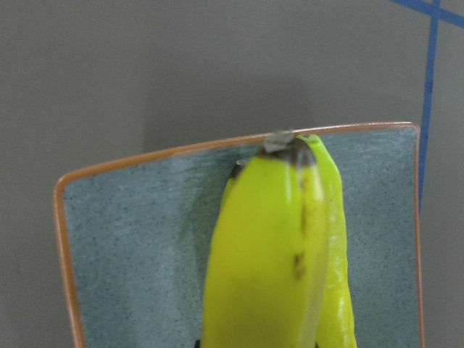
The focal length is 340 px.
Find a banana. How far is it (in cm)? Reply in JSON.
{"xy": [266, 272], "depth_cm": 10.3}
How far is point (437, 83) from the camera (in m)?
0.32
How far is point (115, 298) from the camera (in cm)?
16.3
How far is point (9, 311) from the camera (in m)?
0.19
